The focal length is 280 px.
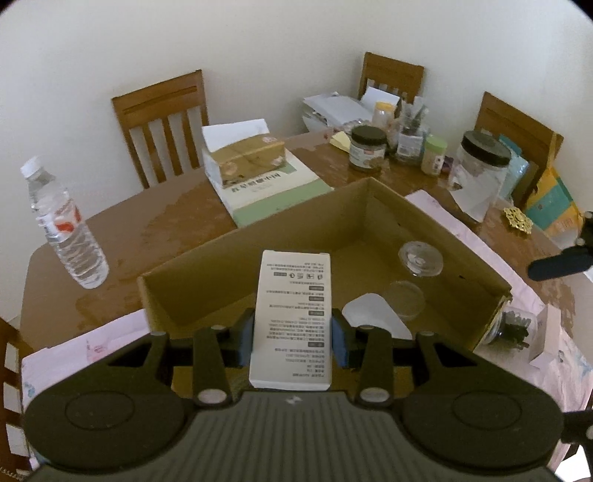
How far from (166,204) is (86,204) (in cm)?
87.1

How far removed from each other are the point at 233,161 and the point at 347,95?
1247 mm

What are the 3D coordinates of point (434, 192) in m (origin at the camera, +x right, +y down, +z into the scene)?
(0.278, -0.113, 0.486)

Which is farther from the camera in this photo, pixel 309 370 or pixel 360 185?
pixel 360 185

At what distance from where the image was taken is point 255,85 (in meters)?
1.100

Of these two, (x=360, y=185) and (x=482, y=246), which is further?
(x=482, y=246)

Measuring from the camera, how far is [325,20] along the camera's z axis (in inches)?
39.38

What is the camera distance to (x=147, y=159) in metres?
1.024

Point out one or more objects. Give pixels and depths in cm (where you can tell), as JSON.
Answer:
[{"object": "white printed box", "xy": [293, 315], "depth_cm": 13.7}, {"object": "water bottle", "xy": [67, 230]}, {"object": "open cardboard box", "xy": [259, 237], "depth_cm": 28.8}, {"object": "book", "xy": [271, 189], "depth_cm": 46.0}, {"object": "tissue box", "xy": [247, 158], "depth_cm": 45.2}]

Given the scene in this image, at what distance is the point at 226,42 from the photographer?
89.6 cm

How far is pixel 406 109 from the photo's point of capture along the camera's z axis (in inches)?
18.76

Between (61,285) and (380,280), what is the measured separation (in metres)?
0.519

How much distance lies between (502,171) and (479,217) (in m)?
0.098

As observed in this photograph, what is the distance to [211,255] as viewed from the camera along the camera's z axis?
26.5cm

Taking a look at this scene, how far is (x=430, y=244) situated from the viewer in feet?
0.933

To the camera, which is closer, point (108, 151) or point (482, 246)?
point (482, 246)

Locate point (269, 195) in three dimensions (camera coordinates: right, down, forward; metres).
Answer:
(-0.039, -0.090, 0.450)

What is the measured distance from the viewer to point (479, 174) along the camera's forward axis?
35.6 cm
